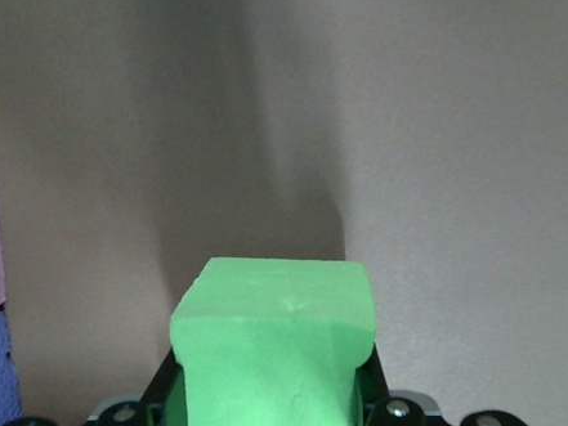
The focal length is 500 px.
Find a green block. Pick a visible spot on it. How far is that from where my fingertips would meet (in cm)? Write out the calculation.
Where the fingertips would meet: at (274, 362), depth: about 16.4 cm
Green block: at (273, 336), depth: about 13.4 cm
Forward = object depth - fingertip depth = 13.4 - 16.4 = -3.0 cm
Right of the fingertips: about 0.2 cm
Down from the fingertips: about -1.8 cm
Total distance = sqrt(forward^2 + right^2 + down^2) = sqrt((-3.0)^2 + 0.2^2 + (-1.8)^2) = 3.5 cm
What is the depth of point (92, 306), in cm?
21.0
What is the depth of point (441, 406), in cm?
22.0
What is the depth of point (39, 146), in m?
0.204
